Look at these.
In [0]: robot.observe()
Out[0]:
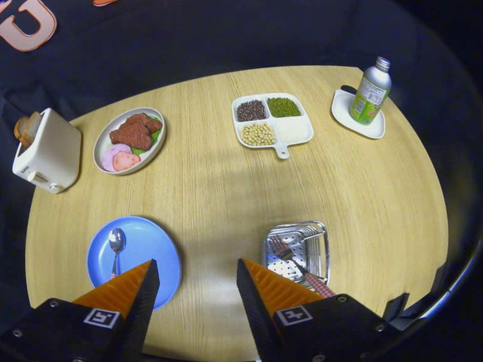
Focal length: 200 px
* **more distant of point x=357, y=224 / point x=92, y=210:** point x=92, y=210
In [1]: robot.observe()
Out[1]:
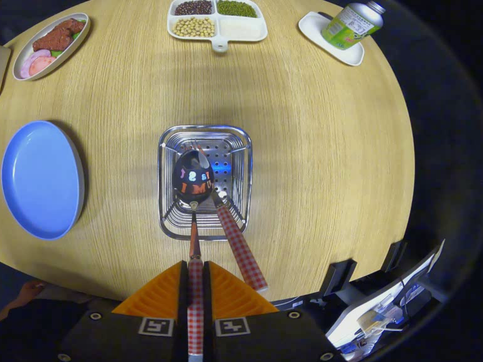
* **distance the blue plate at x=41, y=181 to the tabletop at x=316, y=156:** 43.1 cm
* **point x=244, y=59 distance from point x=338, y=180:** 24.3 cm
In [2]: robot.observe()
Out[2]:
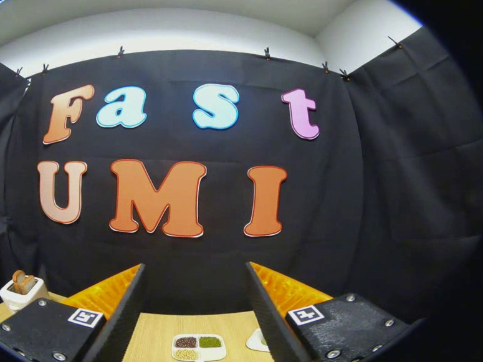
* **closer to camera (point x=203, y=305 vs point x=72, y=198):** point x=72, y=198
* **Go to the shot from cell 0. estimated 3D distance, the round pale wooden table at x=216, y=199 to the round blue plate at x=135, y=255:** 19.4 cm
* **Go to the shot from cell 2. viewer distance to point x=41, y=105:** 51.6 cm
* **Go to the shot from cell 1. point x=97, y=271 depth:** 25.7 cm
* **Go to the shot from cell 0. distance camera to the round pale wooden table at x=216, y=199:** 35.6 cm
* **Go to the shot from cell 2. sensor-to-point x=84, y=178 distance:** 57.8 cm
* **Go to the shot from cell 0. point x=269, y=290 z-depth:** 9.9 cm
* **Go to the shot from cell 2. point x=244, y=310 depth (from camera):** 68.8 cm
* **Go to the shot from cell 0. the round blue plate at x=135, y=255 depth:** 31.3 cm
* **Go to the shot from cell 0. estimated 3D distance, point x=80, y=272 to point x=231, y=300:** 33.9 cm
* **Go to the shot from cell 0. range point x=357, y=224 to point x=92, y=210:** 54.3 cm
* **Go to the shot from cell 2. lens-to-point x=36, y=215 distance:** 53.4 cm
